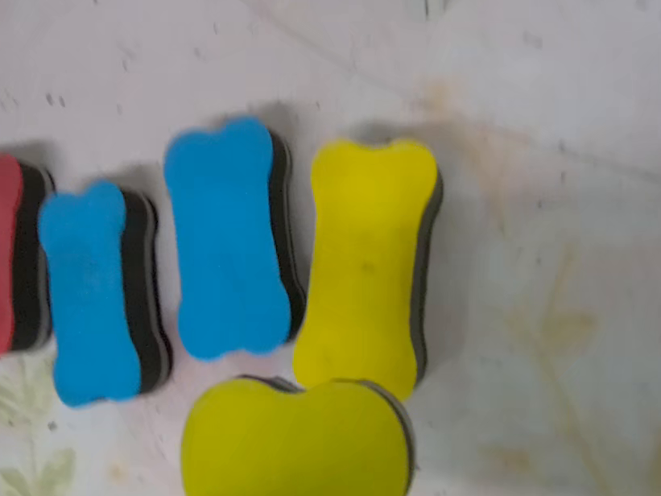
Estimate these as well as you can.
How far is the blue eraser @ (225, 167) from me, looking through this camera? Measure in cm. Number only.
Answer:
17.4
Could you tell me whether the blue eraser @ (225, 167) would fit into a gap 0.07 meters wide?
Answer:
Yes
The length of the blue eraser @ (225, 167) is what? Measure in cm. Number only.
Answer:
6.7
